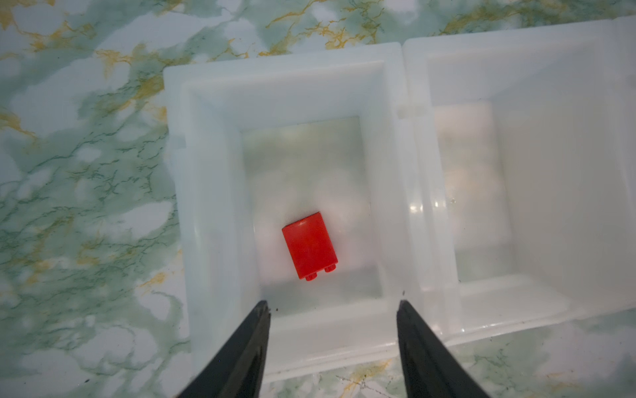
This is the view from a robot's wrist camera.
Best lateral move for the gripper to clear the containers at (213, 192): right.
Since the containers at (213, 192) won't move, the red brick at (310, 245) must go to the left in the image to meet it.
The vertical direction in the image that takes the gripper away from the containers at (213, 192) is down.
